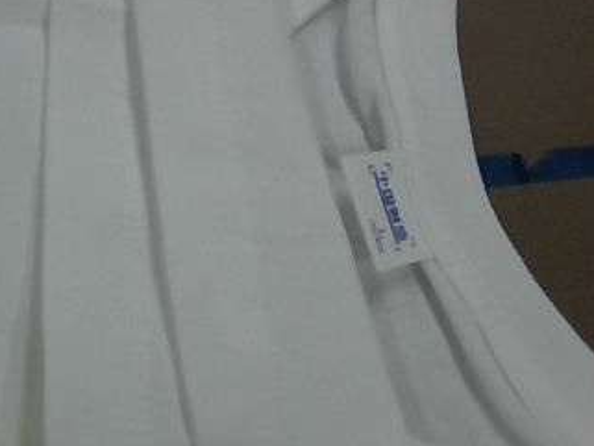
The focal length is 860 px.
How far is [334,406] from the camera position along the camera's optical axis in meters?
0.20

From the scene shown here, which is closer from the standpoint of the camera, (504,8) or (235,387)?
(235,387)

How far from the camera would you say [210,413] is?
19.3 cm

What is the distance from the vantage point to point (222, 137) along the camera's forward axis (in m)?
0.22

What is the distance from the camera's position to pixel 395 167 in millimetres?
235

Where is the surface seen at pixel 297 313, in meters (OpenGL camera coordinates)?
(0.000, -0.022, -0.209)

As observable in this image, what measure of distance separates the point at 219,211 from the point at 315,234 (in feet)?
0.08

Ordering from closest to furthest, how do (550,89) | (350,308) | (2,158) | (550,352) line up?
(2,158)
(350,308)
(550,352)
(550,89)

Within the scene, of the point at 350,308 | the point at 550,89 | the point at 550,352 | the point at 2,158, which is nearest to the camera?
the point at 2,158

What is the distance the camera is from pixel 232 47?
22.7 cm

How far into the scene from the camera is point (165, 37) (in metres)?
0.22

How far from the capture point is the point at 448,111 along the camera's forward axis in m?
0.25

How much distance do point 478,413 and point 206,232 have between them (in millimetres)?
82

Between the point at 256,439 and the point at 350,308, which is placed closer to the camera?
the point at 256,439

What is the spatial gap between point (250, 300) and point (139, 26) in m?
0.08

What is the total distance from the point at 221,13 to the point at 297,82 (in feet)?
0.09

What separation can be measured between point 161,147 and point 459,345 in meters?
0.09

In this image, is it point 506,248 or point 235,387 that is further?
point 506,248

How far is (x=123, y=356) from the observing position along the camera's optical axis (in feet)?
0.62

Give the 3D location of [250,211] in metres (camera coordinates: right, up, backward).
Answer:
(-0.012, 0.003, -0.214)

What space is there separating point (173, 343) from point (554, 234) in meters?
0.12

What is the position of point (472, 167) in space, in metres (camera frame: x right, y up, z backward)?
(0.049, 0.016, -0.245)

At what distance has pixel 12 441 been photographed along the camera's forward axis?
0.18 m
